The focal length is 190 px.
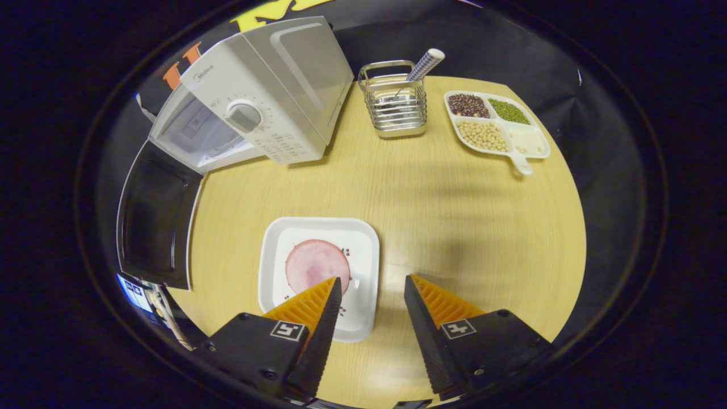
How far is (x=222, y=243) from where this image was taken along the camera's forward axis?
25.0 cm

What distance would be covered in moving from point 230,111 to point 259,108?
1.25 inches

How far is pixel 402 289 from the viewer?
161 mm

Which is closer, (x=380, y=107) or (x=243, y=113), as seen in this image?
(x=243, y=113)

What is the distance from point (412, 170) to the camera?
207 mm

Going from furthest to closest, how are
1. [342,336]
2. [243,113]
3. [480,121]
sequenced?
[480,121], [342,336], [243,113]

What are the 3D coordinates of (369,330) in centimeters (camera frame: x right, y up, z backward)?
(0.4, -13.7, -14.2)

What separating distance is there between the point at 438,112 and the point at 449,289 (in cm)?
27.5

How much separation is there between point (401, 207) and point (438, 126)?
0.150 meters

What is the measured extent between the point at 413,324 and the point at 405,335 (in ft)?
0.239

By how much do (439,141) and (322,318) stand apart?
9.71 inches

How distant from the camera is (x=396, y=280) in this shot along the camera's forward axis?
0.545 ft

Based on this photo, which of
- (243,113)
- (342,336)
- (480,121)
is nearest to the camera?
(243,113)

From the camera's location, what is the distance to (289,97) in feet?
0.479

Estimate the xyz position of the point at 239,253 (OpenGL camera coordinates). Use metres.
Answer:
(-0.199, -0.081, -0.231)

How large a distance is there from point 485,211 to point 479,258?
5.8 cm

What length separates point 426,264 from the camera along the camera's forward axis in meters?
0.165

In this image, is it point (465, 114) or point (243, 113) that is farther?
point (465, 114)

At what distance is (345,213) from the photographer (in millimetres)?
209

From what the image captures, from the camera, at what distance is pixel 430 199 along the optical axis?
0.617 ft

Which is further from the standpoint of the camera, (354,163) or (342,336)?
(354,163)

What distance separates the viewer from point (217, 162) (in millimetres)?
298

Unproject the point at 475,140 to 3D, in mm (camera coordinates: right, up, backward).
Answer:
(138, 97, -182)
